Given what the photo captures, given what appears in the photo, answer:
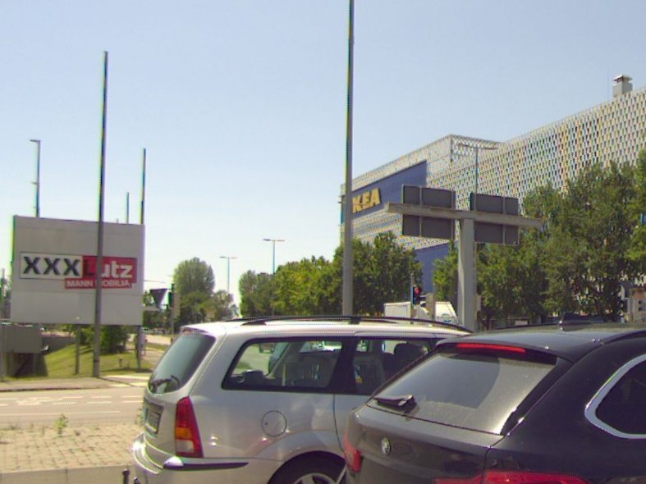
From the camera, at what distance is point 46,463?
7622 millimetres

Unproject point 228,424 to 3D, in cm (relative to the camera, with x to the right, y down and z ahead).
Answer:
(-58, 111, 522)

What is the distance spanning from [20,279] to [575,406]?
35.7m

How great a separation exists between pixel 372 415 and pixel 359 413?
22 cm

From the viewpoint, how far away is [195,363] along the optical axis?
5412 millimetres

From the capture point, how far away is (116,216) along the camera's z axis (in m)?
37.3

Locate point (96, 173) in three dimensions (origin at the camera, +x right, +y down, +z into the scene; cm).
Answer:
(-794, -228, 3166)

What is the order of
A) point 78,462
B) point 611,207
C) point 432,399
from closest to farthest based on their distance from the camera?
point 432,399
point 78,462
point 611,207

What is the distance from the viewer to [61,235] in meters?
36.6

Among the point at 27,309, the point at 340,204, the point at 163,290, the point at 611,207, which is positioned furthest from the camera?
the point at 611,207

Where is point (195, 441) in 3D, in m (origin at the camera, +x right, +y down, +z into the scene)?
(-0.77, 1.19, 5.14)

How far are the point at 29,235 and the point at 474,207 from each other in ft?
61.6

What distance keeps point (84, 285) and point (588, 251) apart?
4549cm

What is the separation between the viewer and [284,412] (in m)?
5.35

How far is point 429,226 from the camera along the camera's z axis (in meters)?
29.2

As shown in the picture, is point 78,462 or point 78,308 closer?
point 78,462

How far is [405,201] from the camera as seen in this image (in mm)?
28411

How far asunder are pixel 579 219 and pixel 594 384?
70761 mm

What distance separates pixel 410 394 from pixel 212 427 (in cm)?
220

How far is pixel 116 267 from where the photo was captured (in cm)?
3702

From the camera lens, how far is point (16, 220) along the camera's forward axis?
36.3 m

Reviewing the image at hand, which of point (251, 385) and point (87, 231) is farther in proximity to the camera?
point (87, 231)

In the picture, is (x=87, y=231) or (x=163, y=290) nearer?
(x=163, y=290)
